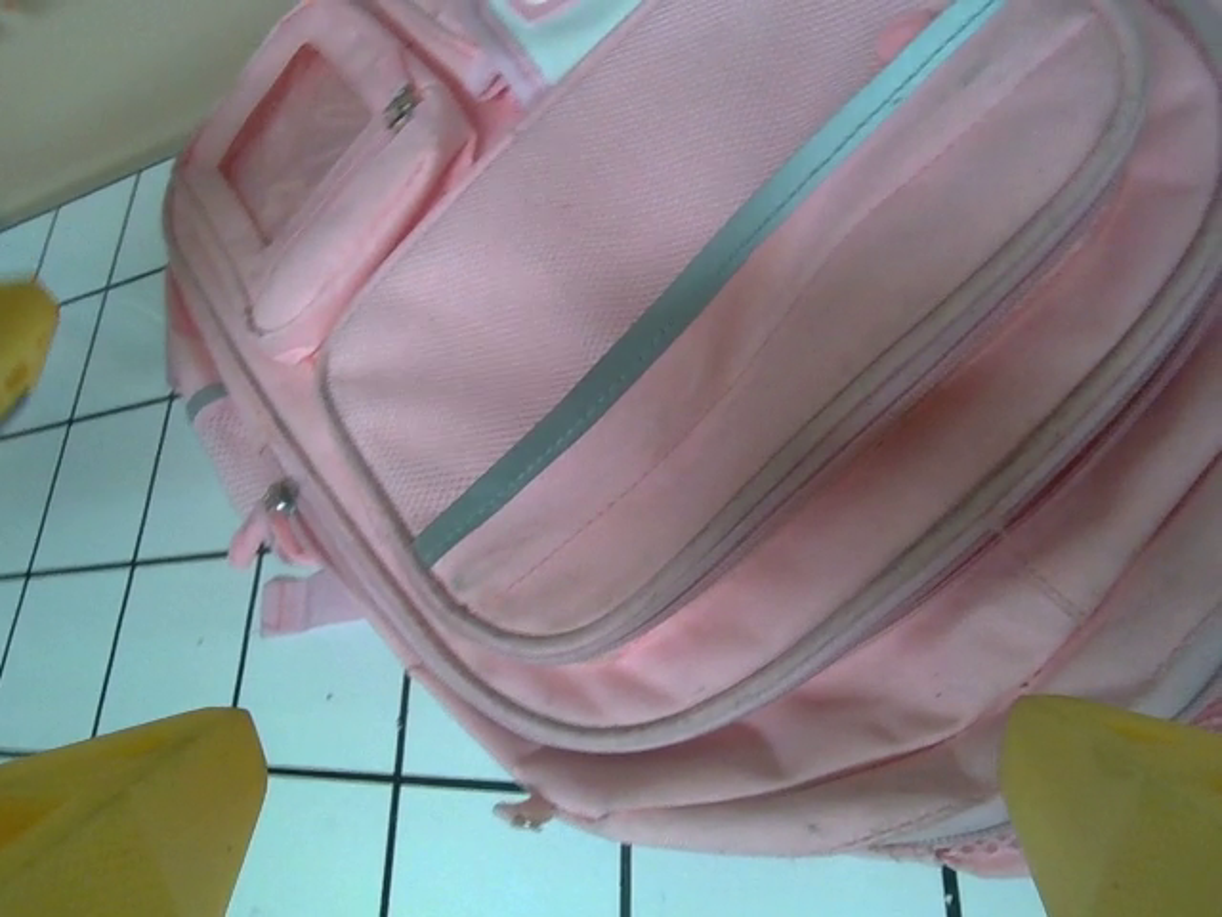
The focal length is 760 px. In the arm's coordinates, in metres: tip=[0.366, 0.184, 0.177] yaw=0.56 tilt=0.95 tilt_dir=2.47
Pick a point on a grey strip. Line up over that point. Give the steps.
Grey strip: at (652, 344)
Going straight down, the gripper lands at: (766, 760)
Error right in the image ≈ -0.018 m
Error up in the image ≈ 0.096 m
Image right, in the arm's axes = (cos(yaw), sin(yaw)) = (cos(0.56), sin(0.56)) = (0.847, 0.531)
Image up, in the arm's axes = (-sin(yaw), cos(yaw)) = (-0.531, 0.847)
Move = error right · image right + error up · image up = -0.018 · (0.847, 0.531) + 0.096 · (-0.531, 0.847) = (-0.066, 0.072) m
New position = tip + move = (0.366, 0.184) + (-0.066, 0.072) = (0.300, 0.256) m
Length of the move = √((-0.066)² + 0.072²) = 0.098 m
Lined up already (within 0.02 m)? 0.098 ≥ 0.02, so no
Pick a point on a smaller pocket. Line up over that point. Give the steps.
Smaller pocket: at (325, 172)
Going straight down, the gripper lands at: (766, 760)
Error right in the image ≈ -0.144 m
Error up in the image ≈ 0.207 m
Image right, in the arm's axes = (cos(yaw), sin(yaw)) = (cos(0.56), sin(0.56)) = (0.847, 0.531)
Image up, in the arm's axes = (-sin(yaw), cos(yaw)) = (-0.531, 0.847)
Move = error right · image right + error up · image up = -0.144 · (0.847, 0.531) + 0.207 · (-0.531, 0.847) = (-0.232, 0.099) m
New position = tip + move = (0.366, 0.184) + (-0.232, 0.099) = (0.134, 0.283) m
Length of the move = √((-0.232)² + 0.099²) = 0.252 m
Lined up already (within 0.02 m)? 0.252 ≥ 0.02, so no
